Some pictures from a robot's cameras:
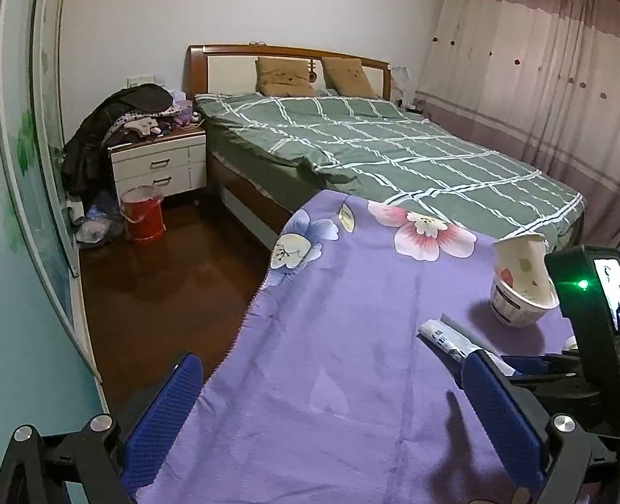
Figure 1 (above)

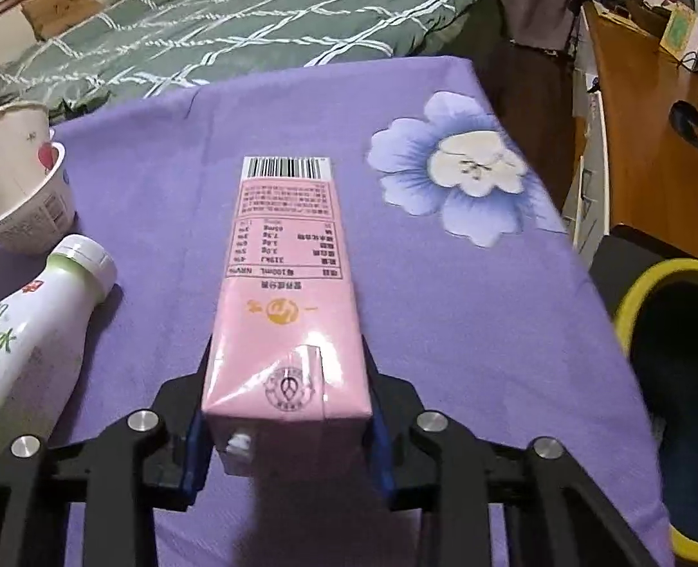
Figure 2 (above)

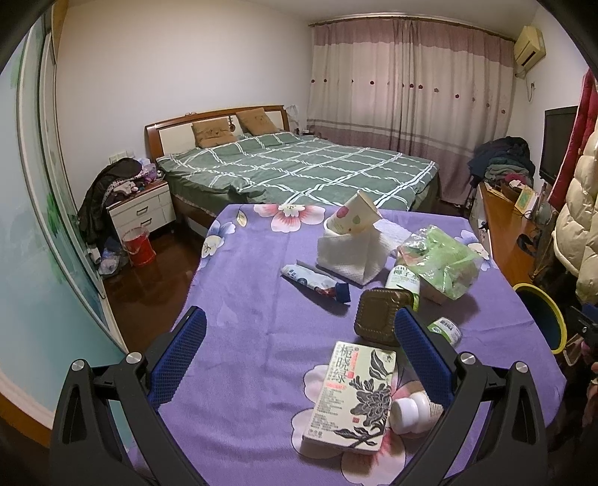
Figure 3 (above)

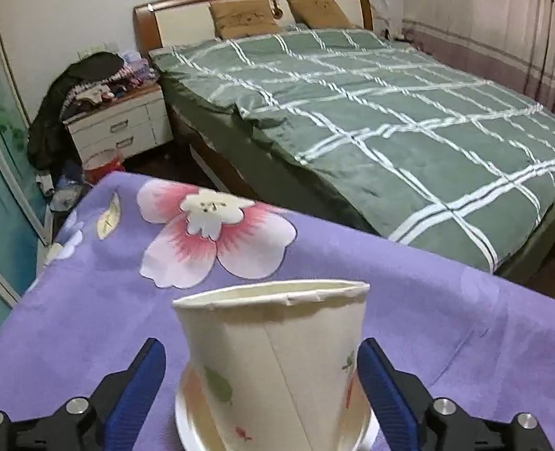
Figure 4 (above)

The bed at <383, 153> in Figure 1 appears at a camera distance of 5 feet.
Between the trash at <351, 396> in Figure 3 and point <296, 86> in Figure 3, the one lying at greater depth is point <296, 86> in Figure 3.
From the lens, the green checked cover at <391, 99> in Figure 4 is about 3 feet away.
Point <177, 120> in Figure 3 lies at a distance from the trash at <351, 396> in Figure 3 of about 8 feet.
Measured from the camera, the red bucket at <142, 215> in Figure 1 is 5 feet away.
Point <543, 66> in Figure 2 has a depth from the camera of 7 feet.
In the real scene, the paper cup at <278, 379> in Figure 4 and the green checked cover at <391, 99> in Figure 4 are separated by 4 feet, point to point.
